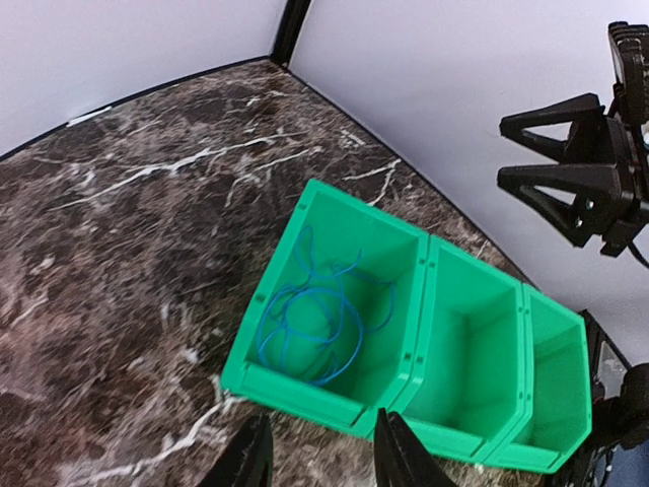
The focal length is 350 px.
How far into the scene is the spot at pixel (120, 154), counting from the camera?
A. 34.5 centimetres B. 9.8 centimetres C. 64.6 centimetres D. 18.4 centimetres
A. 34.5 centimetres
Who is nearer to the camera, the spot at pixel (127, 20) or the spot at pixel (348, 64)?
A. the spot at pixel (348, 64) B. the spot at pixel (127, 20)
B. the spot at pixel (127, 20)
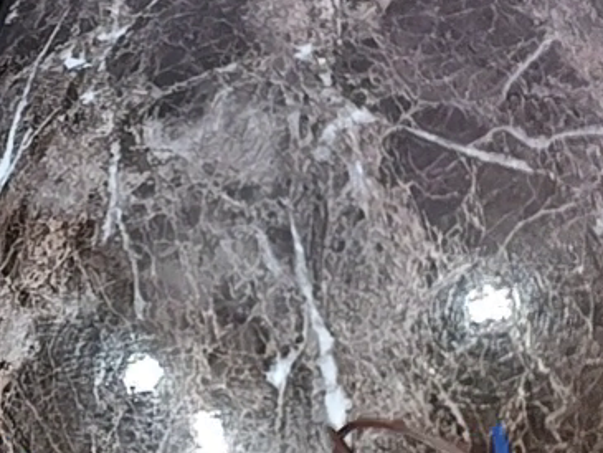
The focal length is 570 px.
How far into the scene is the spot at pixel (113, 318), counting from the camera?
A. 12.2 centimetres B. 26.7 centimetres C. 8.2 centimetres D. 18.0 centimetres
D. 18.0 centimetres
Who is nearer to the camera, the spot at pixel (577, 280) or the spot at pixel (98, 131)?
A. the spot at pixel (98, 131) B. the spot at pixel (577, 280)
B. the spot at pixel (577, 280)
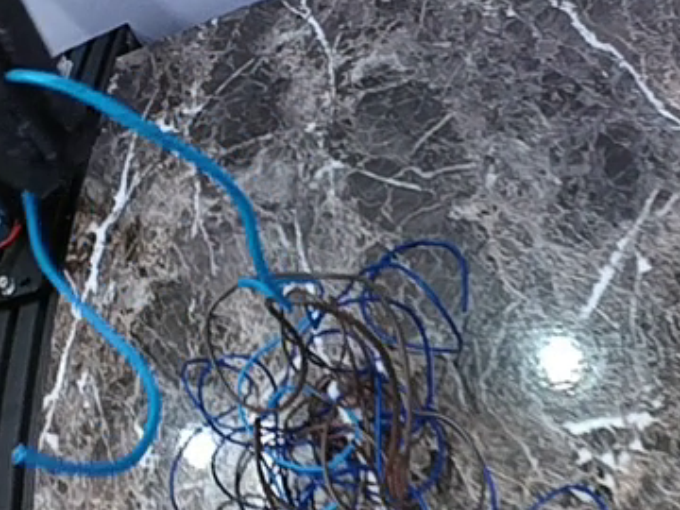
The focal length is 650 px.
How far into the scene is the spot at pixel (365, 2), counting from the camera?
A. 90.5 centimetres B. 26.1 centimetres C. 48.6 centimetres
C. 48.6 centimetres
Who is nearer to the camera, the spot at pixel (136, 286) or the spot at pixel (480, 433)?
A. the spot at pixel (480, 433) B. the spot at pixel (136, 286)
A. the spot at pixel (480, 433)
